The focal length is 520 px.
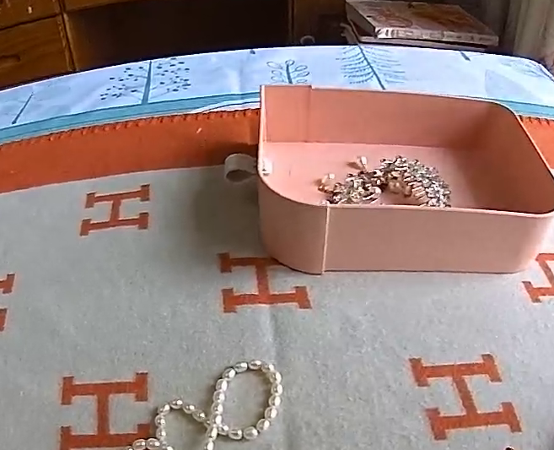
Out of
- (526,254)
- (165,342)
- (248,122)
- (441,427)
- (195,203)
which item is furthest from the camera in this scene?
(248,122)

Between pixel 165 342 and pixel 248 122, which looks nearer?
pixel 165 342

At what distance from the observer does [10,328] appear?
10.34 inches

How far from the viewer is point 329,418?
0.22 meters

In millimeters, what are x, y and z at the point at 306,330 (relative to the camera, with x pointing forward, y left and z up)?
(257, -15, -53)

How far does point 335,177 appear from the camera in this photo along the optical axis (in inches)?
13.68

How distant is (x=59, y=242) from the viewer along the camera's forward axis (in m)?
0.31

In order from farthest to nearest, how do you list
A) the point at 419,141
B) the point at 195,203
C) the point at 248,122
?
the point at 248,122 > the point at 419,141 > the point at 195,203

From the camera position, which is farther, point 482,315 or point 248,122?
point 248,122

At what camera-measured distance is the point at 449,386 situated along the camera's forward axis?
23.1cm

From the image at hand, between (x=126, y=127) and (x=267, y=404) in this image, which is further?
(x=126, y=127)

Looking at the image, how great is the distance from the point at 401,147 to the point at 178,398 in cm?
24.4

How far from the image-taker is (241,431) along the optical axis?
213 millimetres

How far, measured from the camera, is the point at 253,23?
4.444 ft

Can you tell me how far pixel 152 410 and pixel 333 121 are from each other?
23.4 centimetres

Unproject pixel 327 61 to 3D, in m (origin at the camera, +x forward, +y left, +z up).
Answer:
(0.499, -0.049, 0.165)

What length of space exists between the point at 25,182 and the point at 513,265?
1.121 ft

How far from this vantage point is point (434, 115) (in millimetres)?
359

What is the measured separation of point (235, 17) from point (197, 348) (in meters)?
1.28

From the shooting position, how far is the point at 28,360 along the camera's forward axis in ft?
0.81

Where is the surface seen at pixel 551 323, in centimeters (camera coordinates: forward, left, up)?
(25.9, -15.5, -4.8)

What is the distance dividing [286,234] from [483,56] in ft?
1.32

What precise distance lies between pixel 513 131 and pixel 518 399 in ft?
0.64
